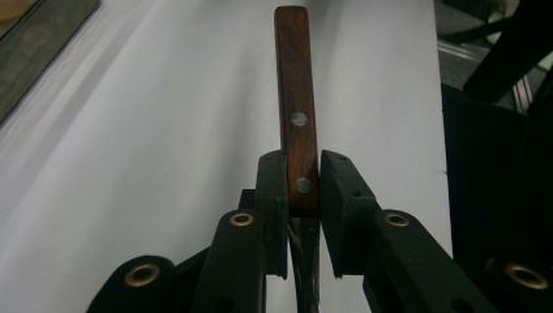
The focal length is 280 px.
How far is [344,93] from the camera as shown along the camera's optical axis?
20.1 centimetres

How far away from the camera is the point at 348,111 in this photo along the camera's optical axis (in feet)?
0.637

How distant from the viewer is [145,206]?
0.149m

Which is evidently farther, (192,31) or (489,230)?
(489,230)

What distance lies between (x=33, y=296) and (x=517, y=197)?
1.132ft

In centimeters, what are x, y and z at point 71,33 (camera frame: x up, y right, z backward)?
(8.0, -13.3, -18.2)

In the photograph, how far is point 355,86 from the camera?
0.205 meters

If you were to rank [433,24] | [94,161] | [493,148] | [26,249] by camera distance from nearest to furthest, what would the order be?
[26,249]
[94,161]
[433,24]
[493,148]

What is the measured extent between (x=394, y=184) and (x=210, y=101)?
0.128 meters

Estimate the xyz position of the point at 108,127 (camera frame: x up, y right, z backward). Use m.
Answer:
(0.017, -0.097, -0.164)

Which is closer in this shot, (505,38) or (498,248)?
(498,248)

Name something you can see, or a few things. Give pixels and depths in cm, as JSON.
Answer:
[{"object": "brown wooden handle", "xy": [296, 98], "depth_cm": 9.9}]

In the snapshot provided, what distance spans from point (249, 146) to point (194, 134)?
0.034 metres

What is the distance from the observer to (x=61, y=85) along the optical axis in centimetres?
17.1

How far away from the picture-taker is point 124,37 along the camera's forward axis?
0.636 ft

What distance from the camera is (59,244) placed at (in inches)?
5.34

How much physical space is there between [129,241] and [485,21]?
1617mm

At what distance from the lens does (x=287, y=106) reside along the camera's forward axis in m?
0.098
